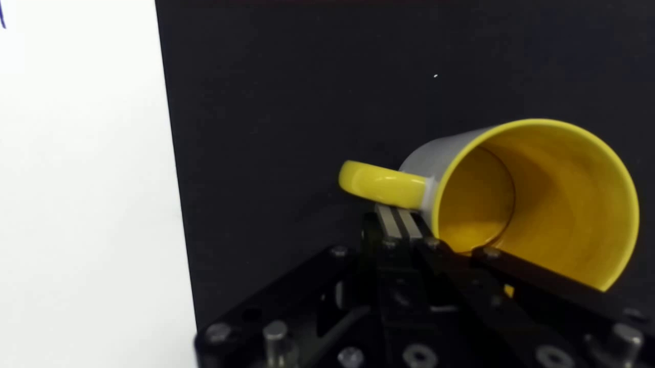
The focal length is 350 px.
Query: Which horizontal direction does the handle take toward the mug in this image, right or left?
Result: right
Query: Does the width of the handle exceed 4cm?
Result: no
